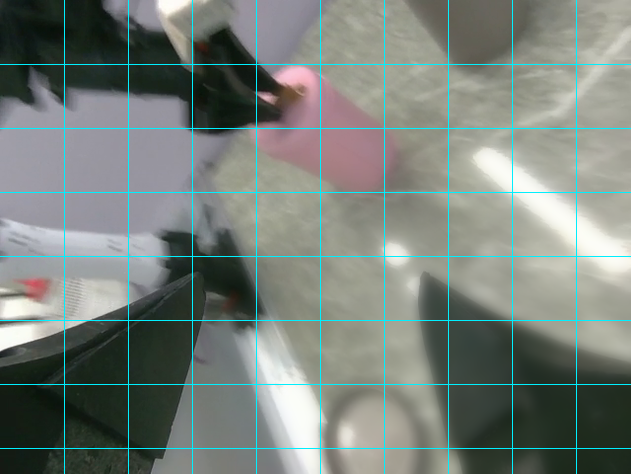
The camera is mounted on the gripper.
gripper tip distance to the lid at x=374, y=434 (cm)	37.4
